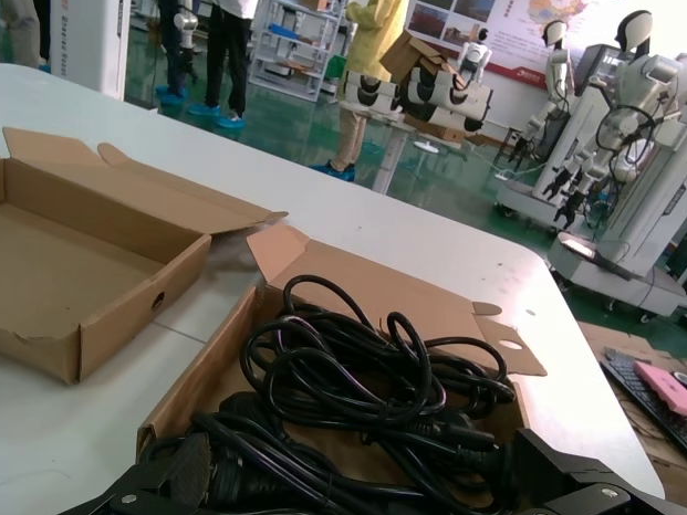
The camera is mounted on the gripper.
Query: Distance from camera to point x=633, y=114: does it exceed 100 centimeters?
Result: Yes.
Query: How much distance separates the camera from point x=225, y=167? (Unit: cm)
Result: 74
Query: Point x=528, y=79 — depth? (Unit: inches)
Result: 178
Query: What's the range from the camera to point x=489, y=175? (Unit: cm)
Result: 417
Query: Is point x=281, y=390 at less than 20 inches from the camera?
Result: Yes.
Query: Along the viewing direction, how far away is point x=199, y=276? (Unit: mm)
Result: 443
